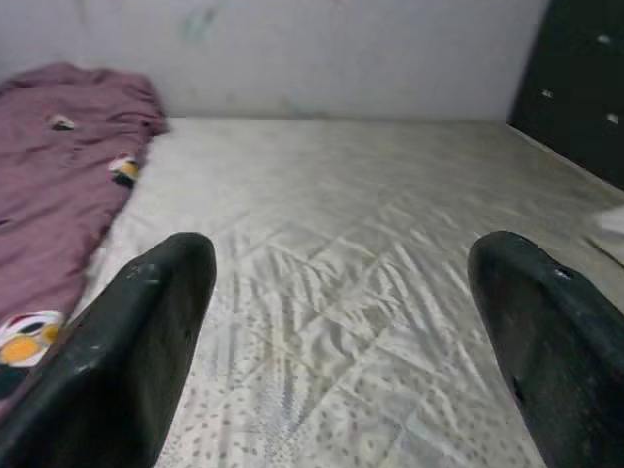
Prompt: I need the actual distance from the surface at (189, 42) to the surface at (122, 116), not the on-screen one.
Response: Around 31.5 centimeters

Prompt: distance from camera to the surface at (383, 281)?
Response: Around 69.2 centimeters

Prompt: is the surface at (129, 277) further away than 3 centimeters from cam
Answer yes or no.
Response: Yes

Prompt: Estimate the distance from the camera to the surface at (222, 175).
Response: Around 98.2 centimeters

Prompt: depth of the surface at (189, 42)
Response: Around 121.0 centimeters

